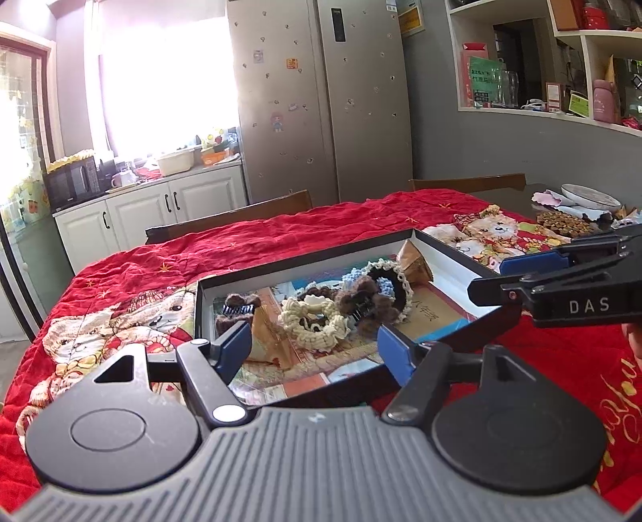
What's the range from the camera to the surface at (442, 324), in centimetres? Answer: 28.4cm
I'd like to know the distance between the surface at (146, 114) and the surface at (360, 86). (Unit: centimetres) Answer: 155.9cm
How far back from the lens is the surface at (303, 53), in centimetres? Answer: 120.2cm
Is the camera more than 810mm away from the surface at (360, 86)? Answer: yes
